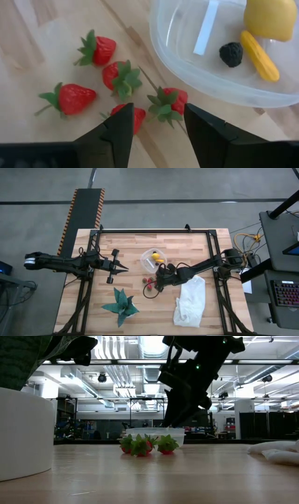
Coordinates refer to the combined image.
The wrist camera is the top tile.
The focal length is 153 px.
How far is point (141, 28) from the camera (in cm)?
19.4
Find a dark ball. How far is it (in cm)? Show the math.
Pixel: (231, 53)
Edges: (231, 42), (231, 67)
Span in the image = 67 − 42 = 25 px
Physical span ≈ 2.7 cm
Distance from the camera = focal length × physical span ÷ span in the image = 153 × 2.7 ÷ 25 = 16.5 cm
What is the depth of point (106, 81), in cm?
14.9
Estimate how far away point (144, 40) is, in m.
0.189
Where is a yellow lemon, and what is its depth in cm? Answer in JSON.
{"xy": [271, 18], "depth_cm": 15.5}
